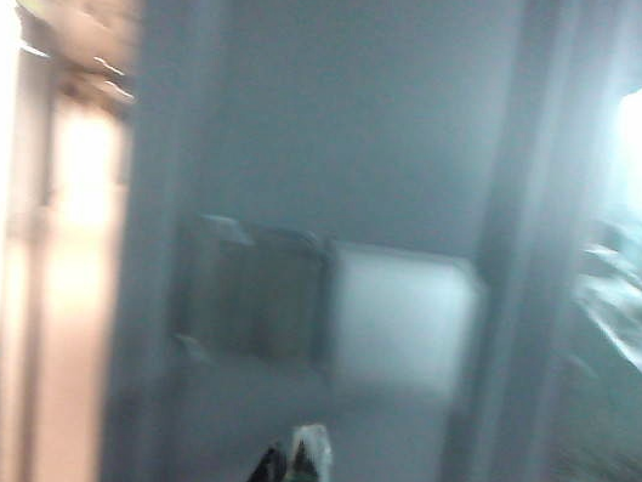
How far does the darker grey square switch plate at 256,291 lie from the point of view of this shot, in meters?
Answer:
Maybe 0.377 meters.
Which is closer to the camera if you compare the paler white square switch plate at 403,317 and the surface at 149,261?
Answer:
Should be the paler white square switch plate at 403,317.
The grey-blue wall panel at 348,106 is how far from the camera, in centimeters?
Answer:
The depth is 35.5 centimeters.
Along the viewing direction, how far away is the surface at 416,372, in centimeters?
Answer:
I'd say 35.3 centimeters.
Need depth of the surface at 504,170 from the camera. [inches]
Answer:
Around 13.0 inches.
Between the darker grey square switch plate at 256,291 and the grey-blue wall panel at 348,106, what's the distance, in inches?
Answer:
Looks like 5.4 inches.
